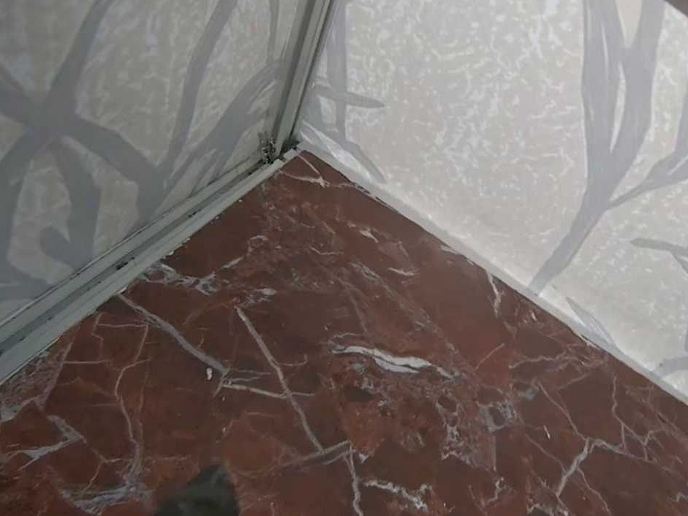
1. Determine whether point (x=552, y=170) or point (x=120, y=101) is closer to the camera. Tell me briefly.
Point (x=120, y=101).
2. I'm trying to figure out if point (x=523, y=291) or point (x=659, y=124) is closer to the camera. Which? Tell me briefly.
Point (x=659, y=124) is closer to the camera.
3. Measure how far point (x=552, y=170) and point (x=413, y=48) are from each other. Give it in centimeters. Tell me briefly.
It's about 21.1 cm.
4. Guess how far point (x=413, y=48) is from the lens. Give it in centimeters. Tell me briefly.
Looks like 54.8 cm.
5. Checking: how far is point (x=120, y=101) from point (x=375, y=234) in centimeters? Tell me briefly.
approx 27.8 cm
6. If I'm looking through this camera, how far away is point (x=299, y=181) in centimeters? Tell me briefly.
The camera is 60.7 cm from point (x=299, y=181).
